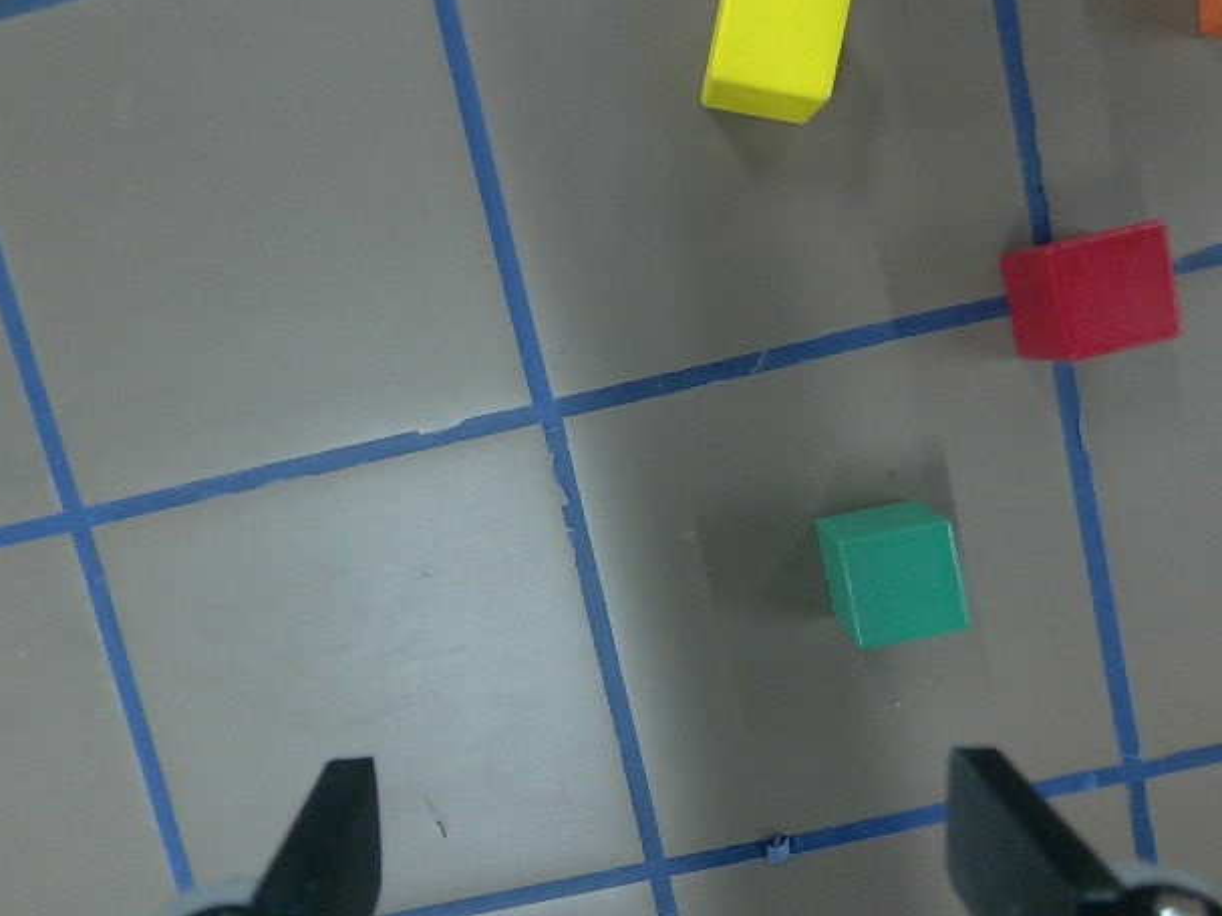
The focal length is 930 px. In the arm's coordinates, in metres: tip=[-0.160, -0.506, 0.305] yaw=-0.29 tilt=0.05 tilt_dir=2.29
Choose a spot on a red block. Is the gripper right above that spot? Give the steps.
Red block: pixel (1094, 294)
Where the gripper would land: (635, 507)
Offset right in the image ≈ 0.193 m
Offset up in the image ≈ 0.097 m
Image right, in the arm's axes = (cos(yaw), sin(yaw)) = (cos(-0.29), sin(-0.29)) = (0.958, -0.286)
Image up, in the arm's axes = (-sin(yaw), cos(yaw)) = (0.286, 0.958)
Move = offset right × image right + offset up × image up = 0.193 × (0.958, -0.286) + 0.097 × (0.286, 0.958) = (0.213, 0.038) m
New position = tip + move = (-0.160, -0.506) + (0.213, 0.038) = (0.053, -0.468) m
Length of the move = √(0.213² + 0.038²) = 0.216 m
Lined up (within 0.02 m)? 0.216 ≥ 0.02, so no
